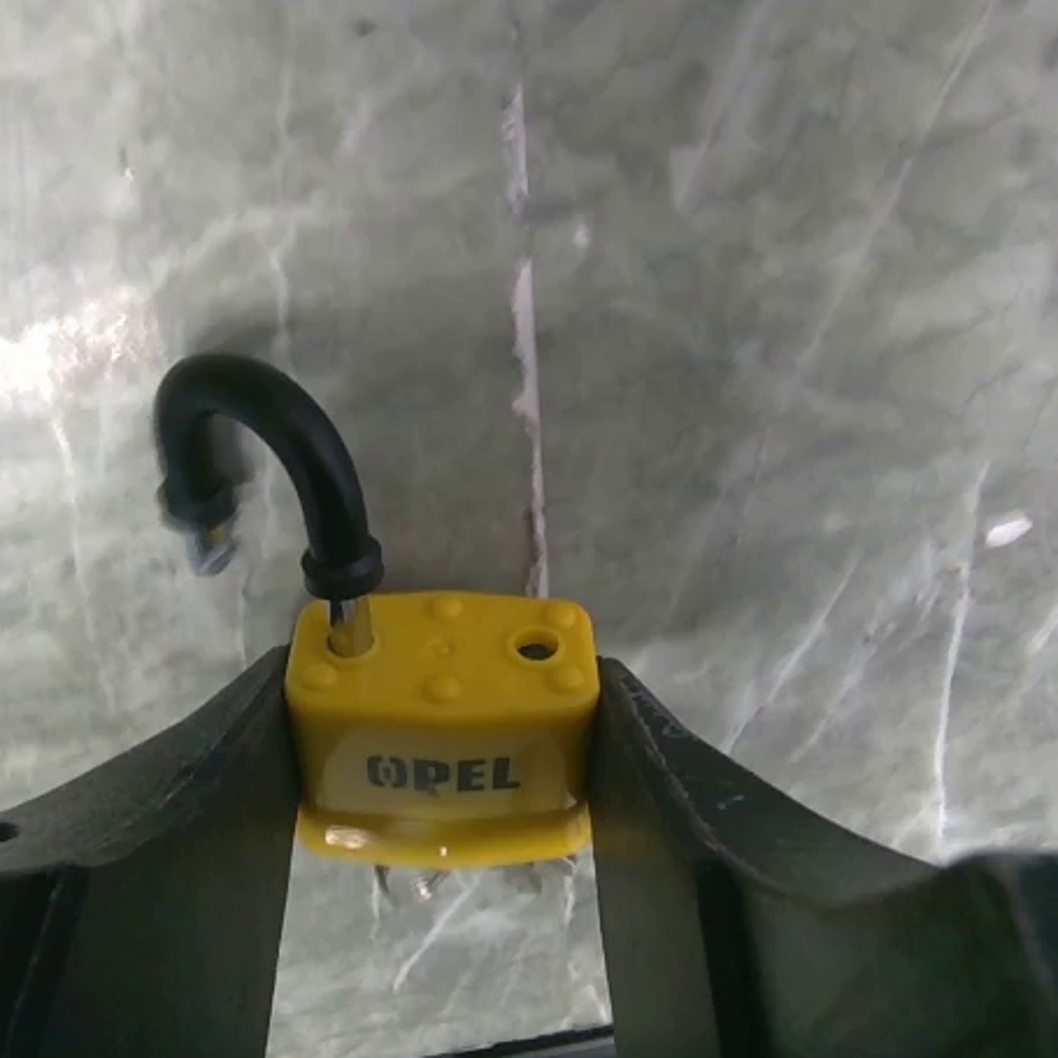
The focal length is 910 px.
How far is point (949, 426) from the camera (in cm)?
14.9
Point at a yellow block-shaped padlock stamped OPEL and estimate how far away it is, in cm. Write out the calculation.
Pixel: (442, 738)
Edges: (294, 728), (589, 728)
Size in pixels = 589 − 294 = 295 px
True size ≈ 4.1 cm
Depth = focal length × true size / size in pixels = 910 × 4.1 / 295 = 12.6 cm
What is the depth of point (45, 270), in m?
0.116
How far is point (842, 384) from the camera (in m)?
0.142
